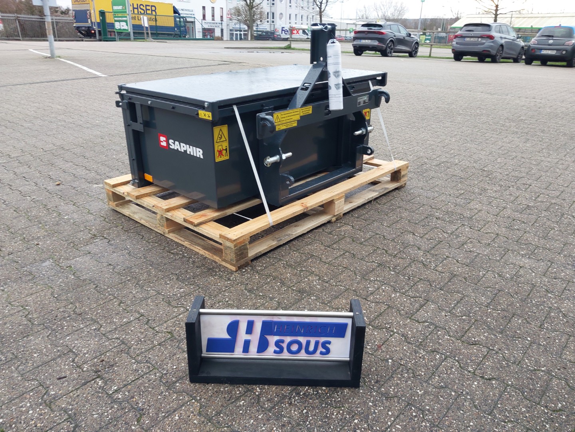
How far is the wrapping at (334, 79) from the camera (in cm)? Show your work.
Edge pixels: (333, 38), (336, 110)
Physical span ≈ 38.2 cm
Span in the image = √((336 − 333)² + (110 − 38)²) = 72 px
Focal length ≈ 450 px
Distance = focal length × physical span ÷ span in the image = 450 × 38.2 ÷ 72 = 238.8 cm
